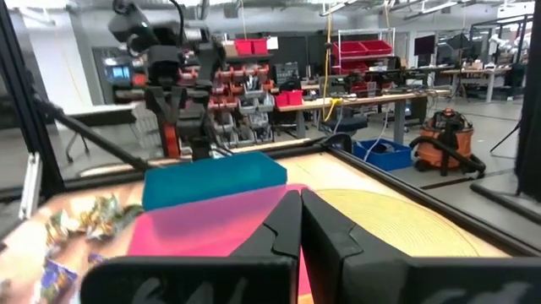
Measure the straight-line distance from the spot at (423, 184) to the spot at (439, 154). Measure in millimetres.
Just about 351 mm.
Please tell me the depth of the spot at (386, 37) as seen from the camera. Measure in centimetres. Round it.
Around 456 cm.
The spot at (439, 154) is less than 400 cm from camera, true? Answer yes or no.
yes
